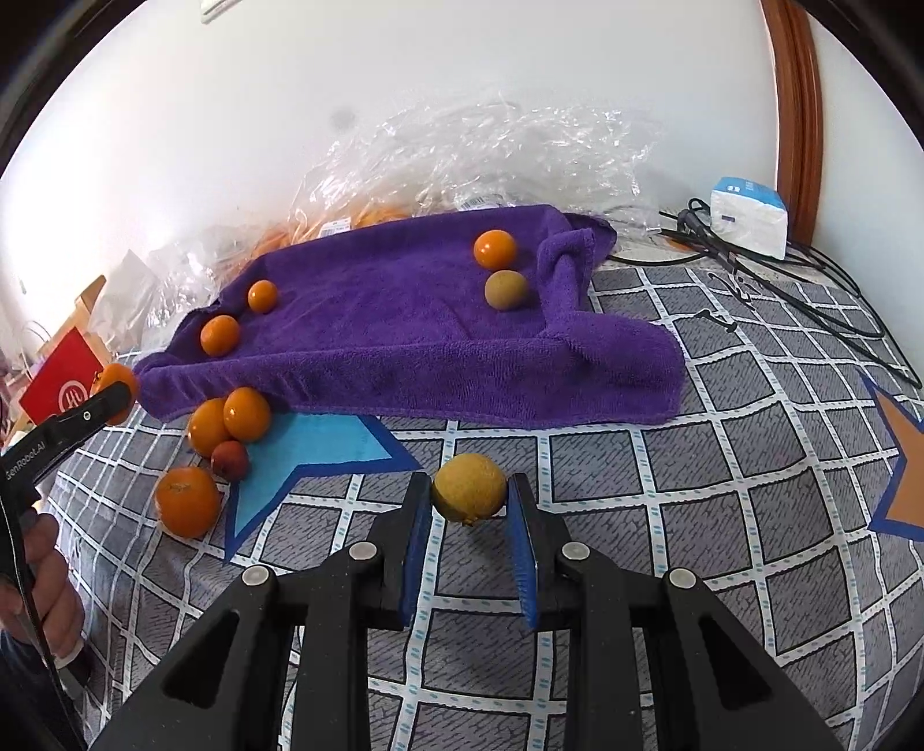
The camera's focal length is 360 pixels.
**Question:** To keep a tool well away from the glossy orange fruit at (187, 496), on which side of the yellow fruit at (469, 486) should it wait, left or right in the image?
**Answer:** right

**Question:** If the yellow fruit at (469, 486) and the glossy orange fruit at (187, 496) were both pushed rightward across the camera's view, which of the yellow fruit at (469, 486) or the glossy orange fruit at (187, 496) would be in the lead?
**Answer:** the yellow fruit

